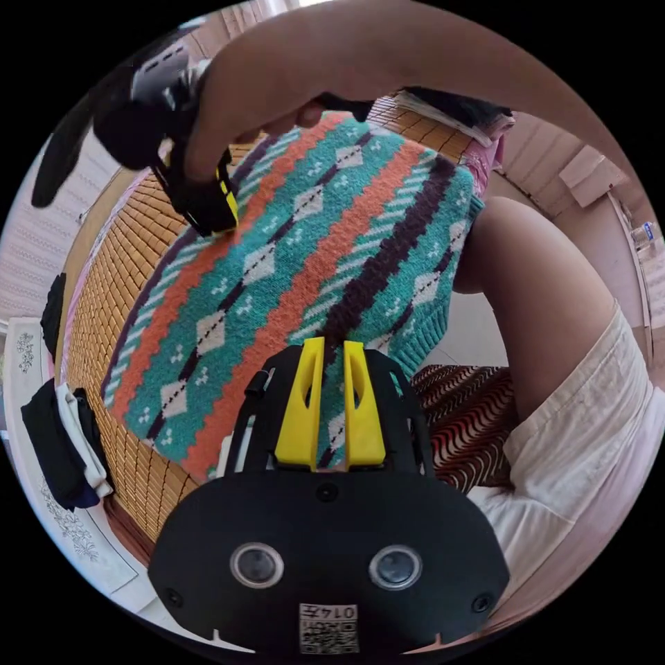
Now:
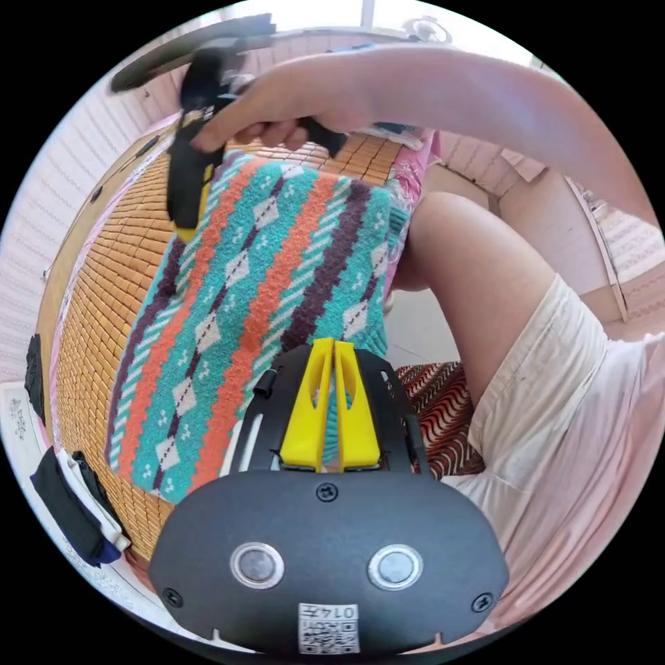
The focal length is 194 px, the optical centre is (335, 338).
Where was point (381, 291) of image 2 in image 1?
[454, 267]
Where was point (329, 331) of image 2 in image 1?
[399, 290]
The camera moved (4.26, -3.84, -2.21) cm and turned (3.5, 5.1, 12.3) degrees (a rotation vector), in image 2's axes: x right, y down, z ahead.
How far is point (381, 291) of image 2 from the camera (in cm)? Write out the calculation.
In image 1: (454, 267)
Lens distortion: too large to triangulate
Depth by eye: about 21.8 cm
